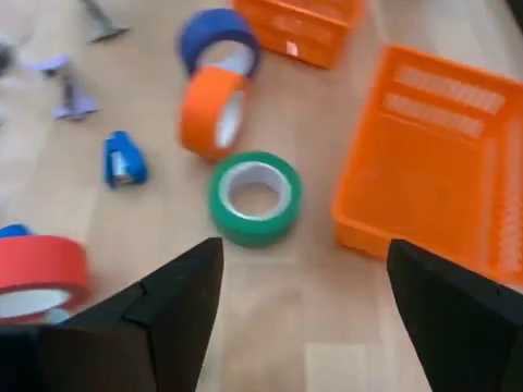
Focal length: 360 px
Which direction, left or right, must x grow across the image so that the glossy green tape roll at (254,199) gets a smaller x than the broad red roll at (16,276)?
Left.
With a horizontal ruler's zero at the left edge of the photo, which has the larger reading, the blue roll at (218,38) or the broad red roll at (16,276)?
The blue roll.
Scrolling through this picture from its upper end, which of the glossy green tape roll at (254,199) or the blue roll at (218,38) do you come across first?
The blue roll.
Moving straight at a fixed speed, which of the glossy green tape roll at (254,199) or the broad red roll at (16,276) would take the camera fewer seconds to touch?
The broad red roll.
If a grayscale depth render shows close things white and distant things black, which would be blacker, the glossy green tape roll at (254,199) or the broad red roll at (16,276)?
The glossy green tape roll.
